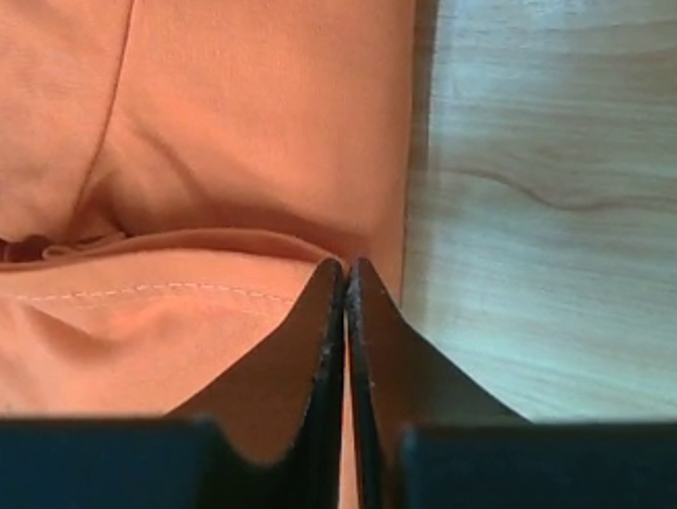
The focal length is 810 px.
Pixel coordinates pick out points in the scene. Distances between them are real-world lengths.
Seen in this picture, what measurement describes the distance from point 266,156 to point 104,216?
50 mm

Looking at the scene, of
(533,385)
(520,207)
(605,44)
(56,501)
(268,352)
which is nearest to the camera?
(56,501)

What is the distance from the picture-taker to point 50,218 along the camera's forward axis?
0.179 metres

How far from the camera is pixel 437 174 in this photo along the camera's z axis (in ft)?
0.501

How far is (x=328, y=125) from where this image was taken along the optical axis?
140 mm

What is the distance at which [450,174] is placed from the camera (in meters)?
0.151

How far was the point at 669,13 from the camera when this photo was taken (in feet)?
0.381

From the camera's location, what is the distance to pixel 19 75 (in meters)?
0.163

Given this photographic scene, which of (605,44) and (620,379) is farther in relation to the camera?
(620,379)

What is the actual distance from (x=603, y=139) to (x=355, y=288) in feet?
0.159

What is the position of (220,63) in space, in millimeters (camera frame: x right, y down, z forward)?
(-21, -34, 141)

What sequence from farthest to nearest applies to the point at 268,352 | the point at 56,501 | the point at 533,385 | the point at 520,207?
1. the point at 533,385
2. the point at 520,207
3. the point at 268,352
4. the point at 56,501

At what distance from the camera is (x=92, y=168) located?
6.74 inches

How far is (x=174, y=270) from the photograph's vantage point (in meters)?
0.168

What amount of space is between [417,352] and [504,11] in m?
0.061

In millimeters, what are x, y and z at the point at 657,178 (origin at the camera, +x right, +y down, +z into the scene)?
(53, -13, 131)

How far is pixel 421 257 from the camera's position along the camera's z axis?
0.544 feet

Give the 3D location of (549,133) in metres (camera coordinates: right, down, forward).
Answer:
(0.036, -0.021, 0.137)

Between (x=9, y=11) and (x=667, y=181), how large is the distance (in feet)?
0.418

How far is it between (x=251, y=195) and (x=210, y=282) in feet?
0.074

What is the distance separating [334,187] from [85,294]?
0.071m

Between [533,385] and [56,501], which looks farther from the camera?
[533,385]

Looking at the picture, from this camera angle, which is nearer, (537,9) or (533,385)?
(537,9)
